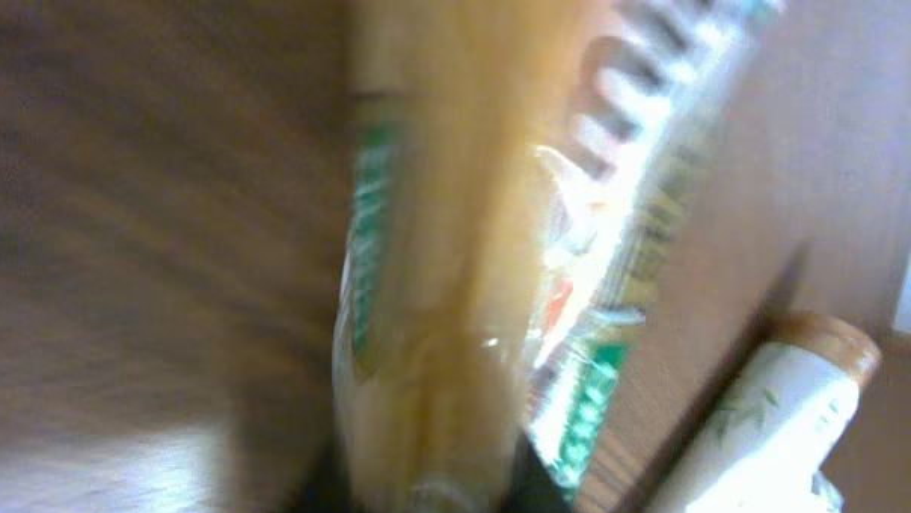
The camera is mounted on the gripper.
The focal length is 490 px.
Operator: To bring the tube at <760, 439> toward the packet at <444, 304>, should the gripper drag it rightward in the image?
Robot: No.
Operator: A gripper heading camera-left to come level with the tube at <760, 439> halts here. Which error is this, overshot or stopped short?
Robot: Overshot.
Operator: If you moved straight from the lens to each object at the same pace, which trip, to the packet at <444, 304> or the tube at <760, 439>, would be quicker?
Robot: The packet.
